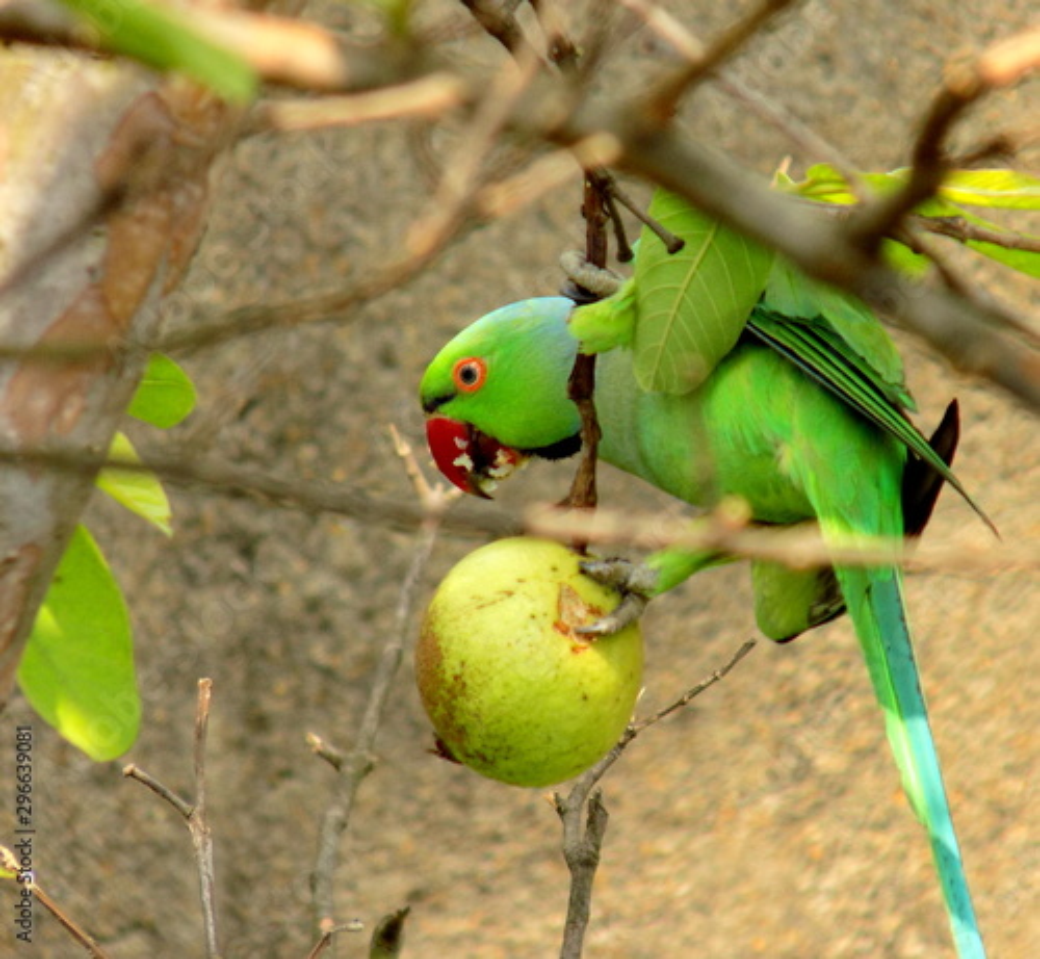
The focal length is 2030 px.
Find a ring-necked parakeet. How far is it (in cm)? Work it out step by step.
Position in the image: (745, 450)
Endpoints: (508, 306), (982, 949)
Apparent size = sqrt((982 - 508)^2 + (949 - 306)^2) = 799 px
Physical size: about 23.2 cm
Depth = focal length * physical size / apparent size = 2030 * 23.2 / 799 = 58.9 cm
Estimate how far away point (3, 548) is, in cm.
44.9
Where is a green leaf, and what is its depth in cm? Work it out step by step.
Position in the image: (84, 656)
Endpoints: (75, 529), (92, 758)
Apparent size = sqrt((92 - 75)^2 + (758 - 529)^2) = 230 px
Physical size: about 5.9 cm
Depth = focal length * physical size / apparent size = 2030 * 5.9 / 230 = 52.1 cm
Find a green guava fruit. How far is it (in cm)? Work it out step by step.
Position in the image: (525, 664)
Endpoints: (496, 543), (554, 783)
Apparent size = sqrt((554 - 496)^2 + (783 - 543)^2) = 247 px
Physical size: about 6.0 cm
Depth = focal length * physical size / apparent size = 2030 * 6.0 / 247 = 49.3 cm
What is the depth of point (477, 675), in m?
0.494
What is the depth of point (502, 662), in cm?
49.2
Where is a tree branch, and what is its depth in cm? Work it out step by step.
Position in the image: (375, 704)
Endpoints: (321, 932), (433, 487)
Apparent size = sqrt((433 - 321)^2 + (932 - 487)^2) = 459 px
Physical size: about 12.0 cm
Depth = focal length * physical size / apparent size = 2030 * 12.0 / 459 = 53.1 cm
